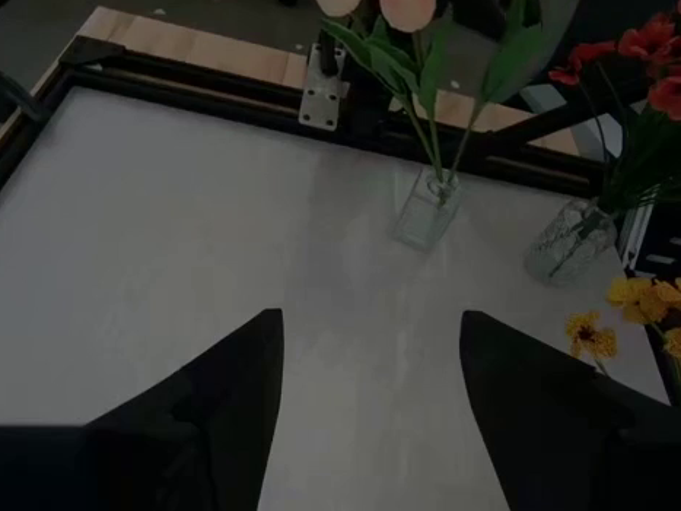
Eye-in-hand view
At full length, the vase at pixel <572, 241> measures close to 11 centimeters.
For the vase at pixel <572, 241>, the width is 6 centimeters.
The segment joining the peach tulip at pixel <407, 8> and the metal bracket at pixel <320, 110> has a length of 35 centimeters.
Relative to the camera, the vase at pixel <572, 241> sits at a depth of 52 centimeters.
